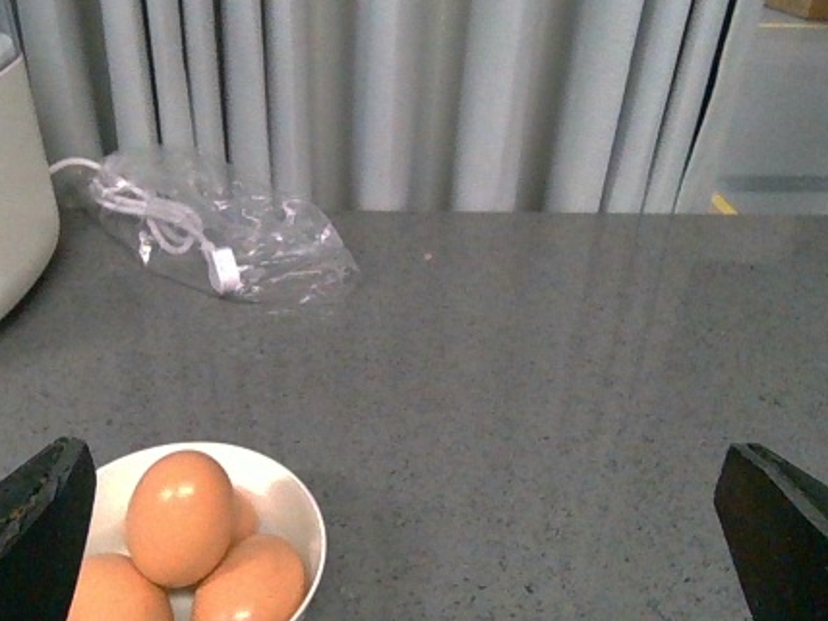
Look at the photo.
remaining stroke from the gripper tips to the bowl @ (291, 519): 16.8 centimeters
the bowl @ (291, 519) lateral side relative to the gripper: left
